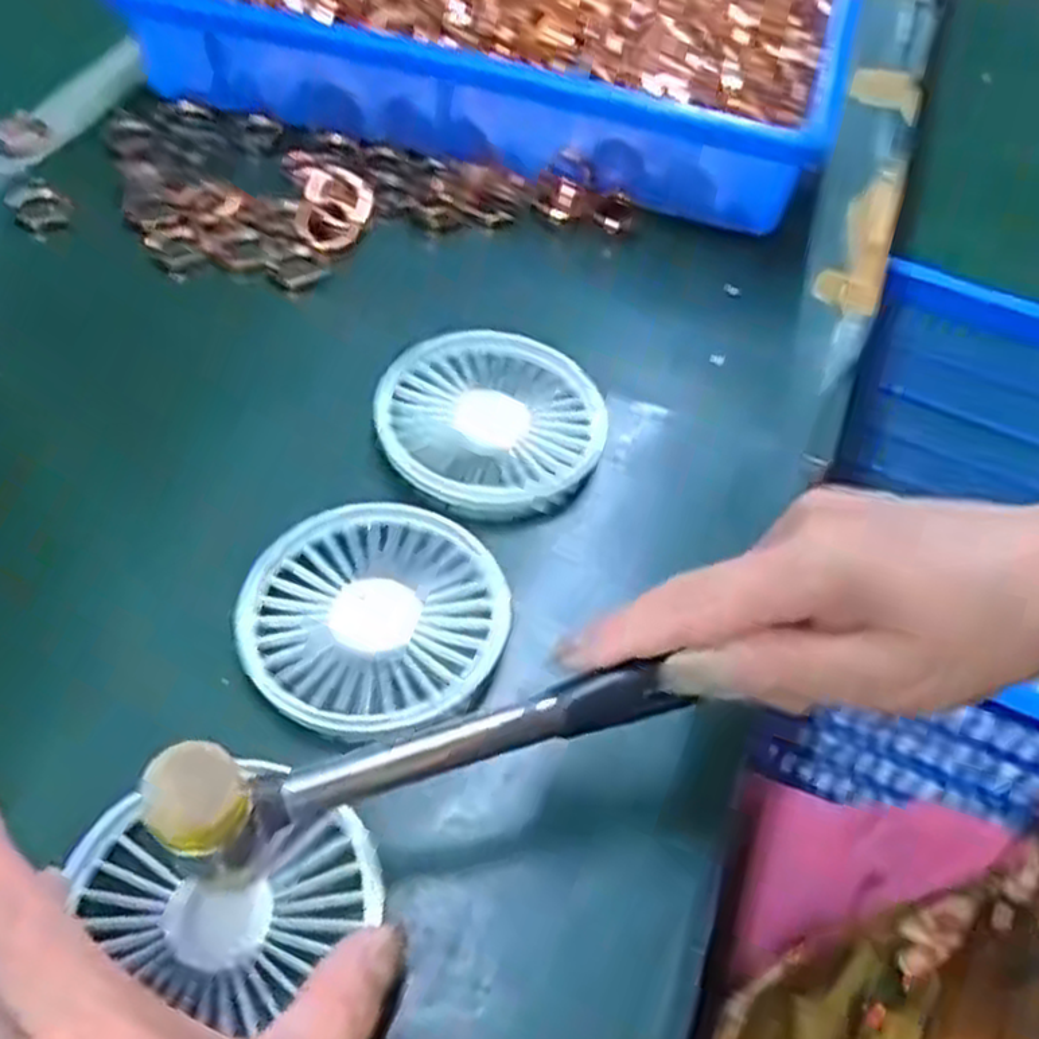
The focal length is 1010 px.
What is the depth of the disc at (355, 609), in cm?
34.6
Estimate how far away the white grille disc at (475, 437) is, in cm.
40.9
